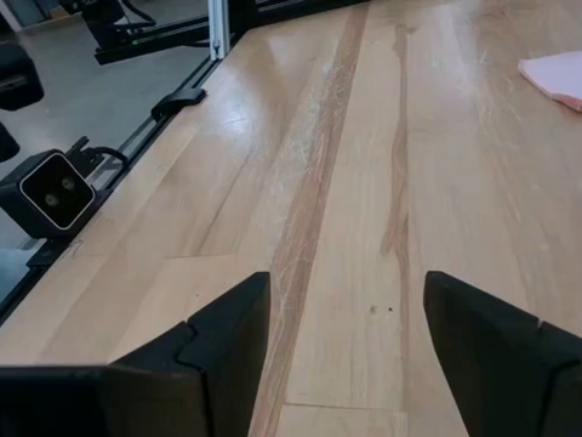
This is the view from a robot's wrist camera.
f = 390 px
distance camera to the surface at 406,143 (cm): 25.4
measured depth of the surface at 431,131 (cm): 25.7
camera range to the surface at 531,253 (cm): 16.7
the surface at 481,188 range from camera (cm): 20.4
the surface at 347,348 depth (cm): 15.9
estimated depth of the surface at 471,387 (cm): 7.9
depth to the surface at 388,214 (cm): 21.1
